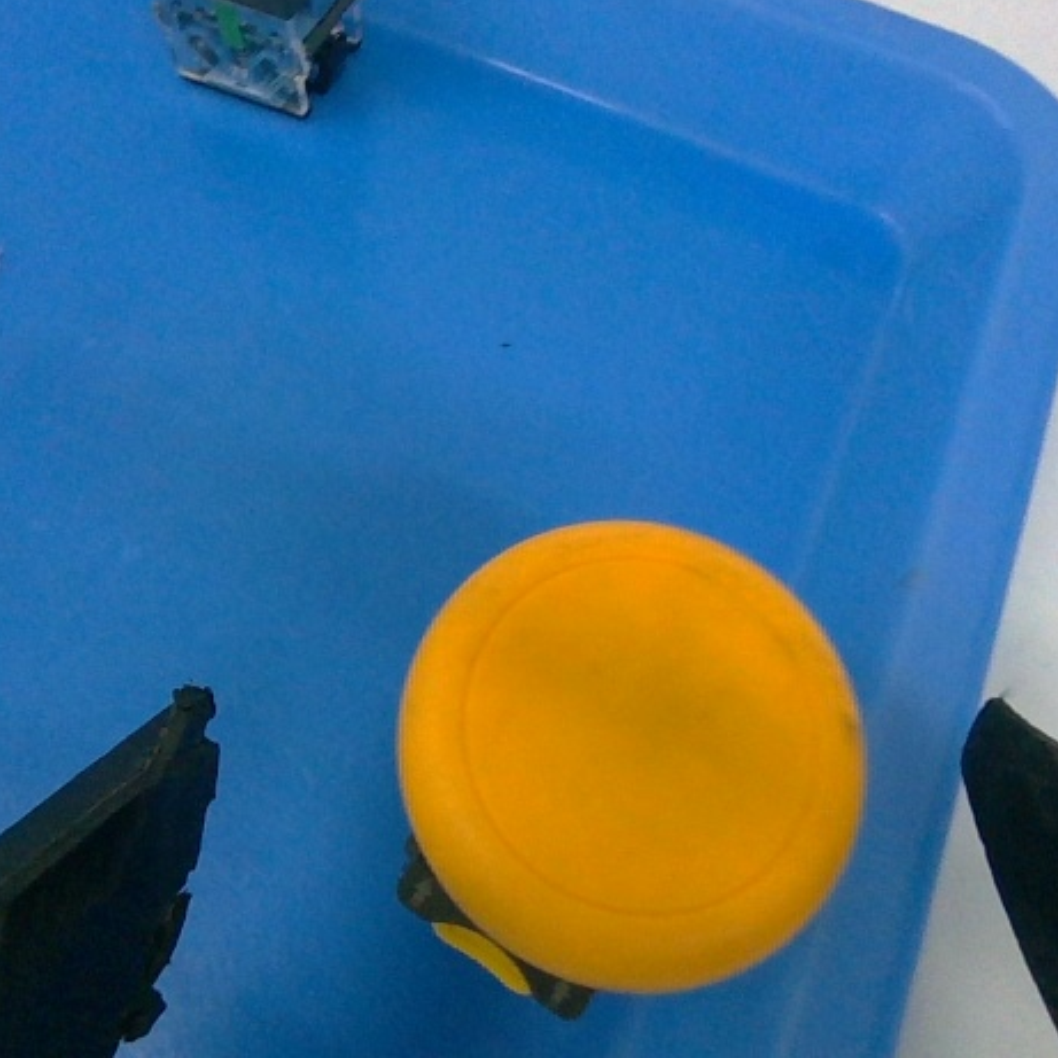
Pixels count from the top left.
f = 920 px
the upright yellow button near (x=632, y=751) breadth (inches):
1.5
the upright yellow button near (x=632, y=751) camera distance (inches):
2.9
